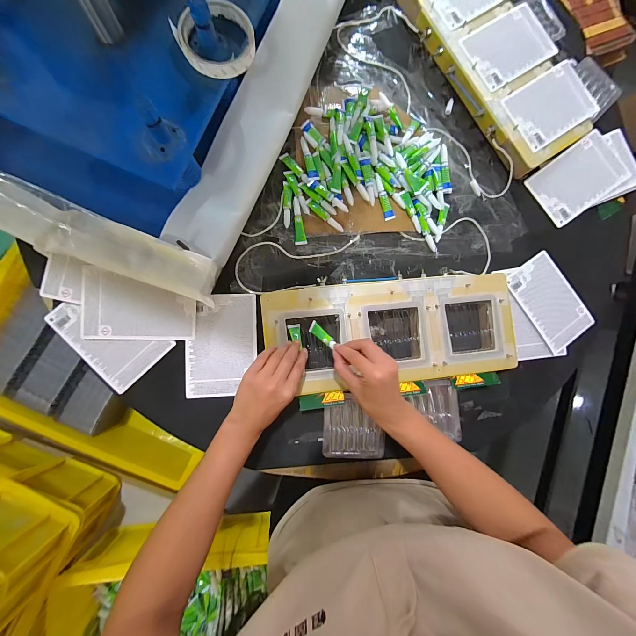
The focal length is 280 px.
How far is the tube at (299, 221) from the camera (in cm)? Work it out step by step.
Edge pixels: (297, 196), (299, 245)
Actual size ≈ 8.6 cm
Size in the image = √((299 − 297)² + (245 − 196)²) = 49 px
Distance = focal length × actual size ÷ size in the image = 280 × 8.6 ÷ 49 = 49.1 cm
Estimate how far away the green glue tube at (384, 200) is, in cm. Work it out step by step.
Edge pixels: (376, 172), (390, 220)
Actual size ≈ 8.9 cm
Size in the image = √((390 − 376)² + (220 − 172)²) = 50 px
Distance = focal length × actual size ÷ size in the image = 280 × 8.9 ÷ 50 = 49.8 cm
